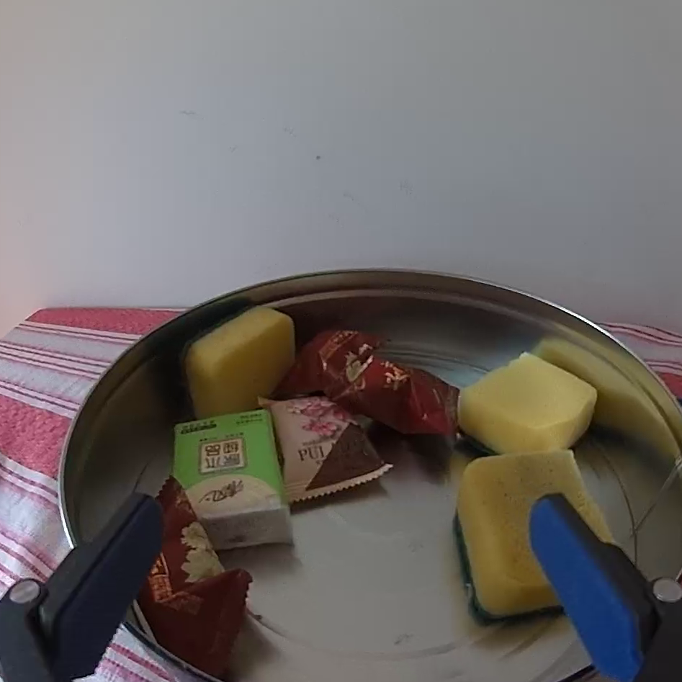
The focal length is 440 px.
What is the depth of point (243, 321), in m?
0.25
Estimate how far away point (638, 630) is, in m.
0.06
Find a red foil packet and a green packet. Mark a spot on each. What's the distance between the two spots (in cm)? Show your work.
Red foil packet: pixel (340, 364), depth ≈ 24.9 cm
Green packet: pixel (227, 469), depth ≈ 18.4 cm
Offset across the image ≈ 6.7 cm
Depth offset = 24.9 − 18.4 = 6.5 cm
Distance = √(offset across the image² + depth offset²) = √(6.7² + 6.5²) = 9.3 cm
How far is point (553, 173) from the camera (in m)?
0.30
